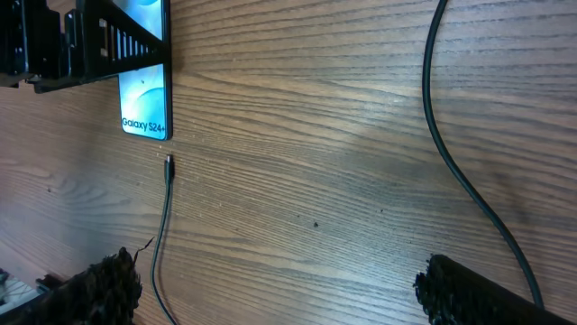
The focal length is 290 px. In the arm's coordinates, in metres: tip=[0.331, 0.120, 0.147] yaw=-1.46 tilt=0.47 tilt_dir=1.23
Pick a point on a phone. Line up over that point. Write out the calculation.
Phone: at (145, 84)
Spot straight below the gripper: (368, 164)
Error right in the image ≈ -0.233 m
Error up in the image ≈ 0.065 m
Image right, in the arm's axes = (cos(yaw), sin(yaw)) = (cos(-1.46), sin(-1.46)) = (0.111, -0.994)
Image up, in the arm's axes = (-sin(yaw), cos(yaw)) = (0.994, 0.111)
Move = error right * image right + error up * image up = -0.233 * (0.111, -0.994) + 0.065 * (0.994, 0.111) = (0.039, 0.239) m
Goal = tip + move = (0.331, 0.120) + (0.039, 0.239) = (0.370, 0.359) m
Length of the move = sqrt(0.039^2 + 0.239^2) = 0.242 m
Lined up to begin with (within 0.02 m)? 0.242 >= 0.02, so no
